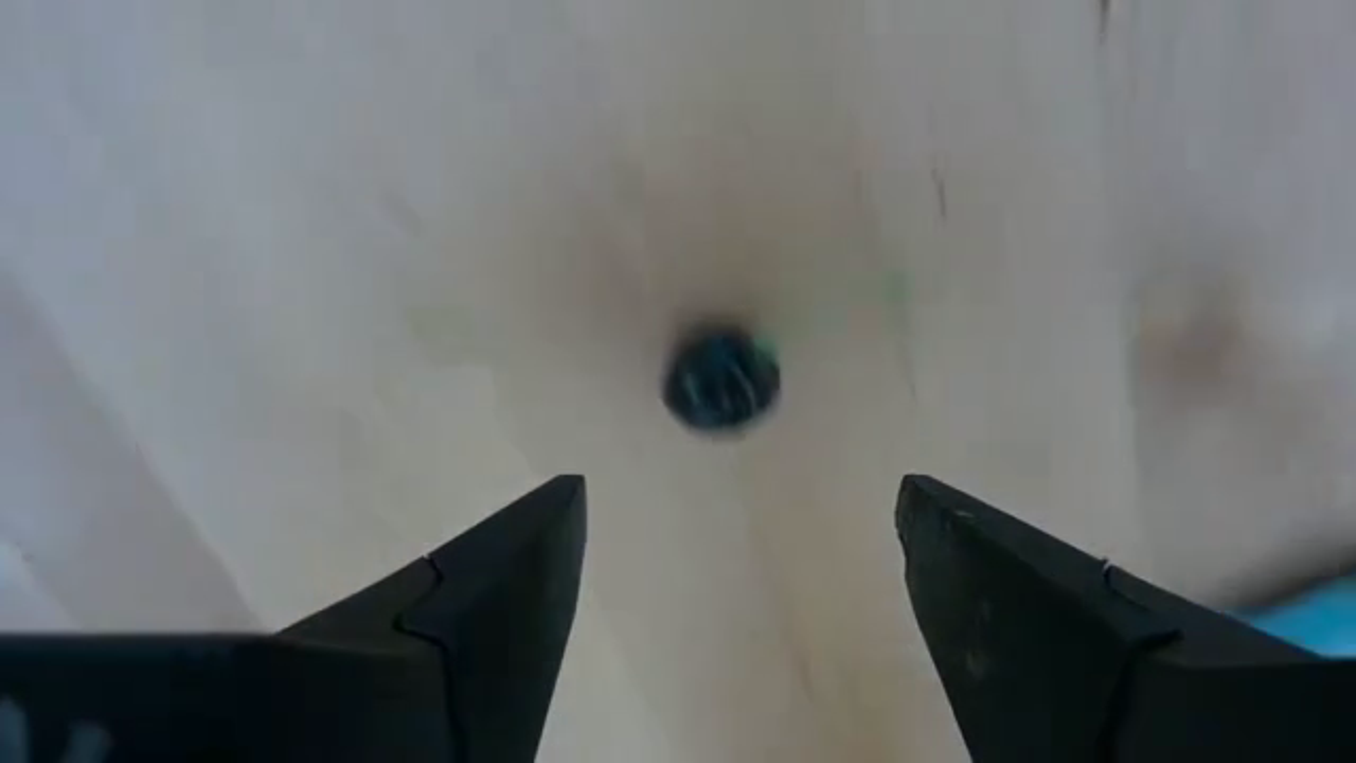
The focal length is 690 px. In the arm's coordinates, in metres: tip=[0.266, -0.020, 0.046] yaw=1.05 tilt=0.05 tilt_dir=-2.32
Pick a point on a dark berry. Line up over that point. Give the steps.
Dark berry: pixel (721, 382)
Going straight down, the gripper lands at: (739, 392)
Offset right in the image ≈ -0.005 m
Offset up in the image ≈ 0.002 m
Image right, in the arm's axes = (cos(yaw), sin(yaw)) = (cos(1.05), sin(1.05)) = (0.498, 0.867)
Image up, in the arm's axes = (-sin(yaw), cos(yaw)) = (-0.867, 0.498)
Move = offset right × image right + offset up × image up = -0.005 × (0.498, 0.867) + 0.002 × (-0.867, 0.498) = (-0.004, -0.003) m
Goal = tip + move = (0.266, -0.020) + (-0.004, -0.003) = (0.262, -0.023) m
Length of the move = √((-0.004)² + (-0.003)²) = 0.005 m
Lined up already (within 0.02 m)? 0.005 < 0.02, so yes
